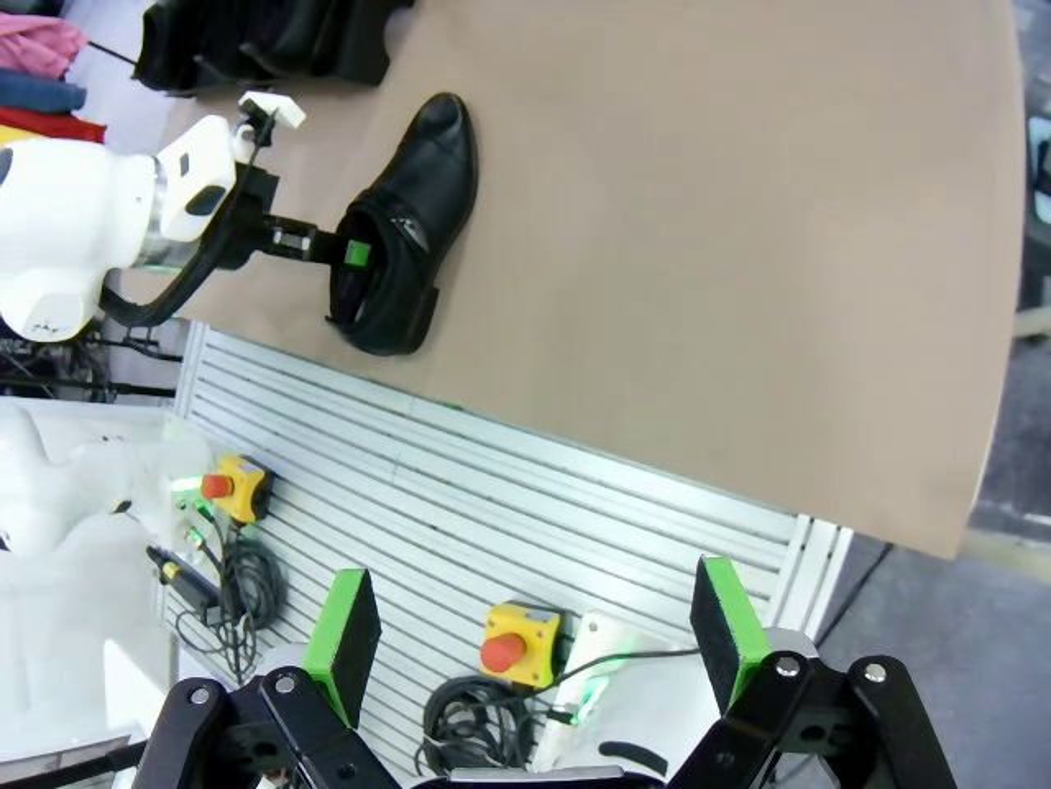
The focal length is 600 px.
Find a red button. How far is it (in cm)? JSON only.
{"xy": [501, 650], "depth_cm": 57.6}
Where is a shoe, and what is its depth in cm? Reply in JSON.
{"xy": [403, 222], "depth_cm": 50.4}
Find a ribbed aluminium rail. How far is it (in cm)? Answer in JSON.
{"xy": [468, 513], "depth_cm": 70.1}
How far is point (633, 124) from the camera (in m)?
0.493
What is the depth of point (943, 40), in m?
0.368
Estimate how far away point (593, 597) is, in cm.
63.2
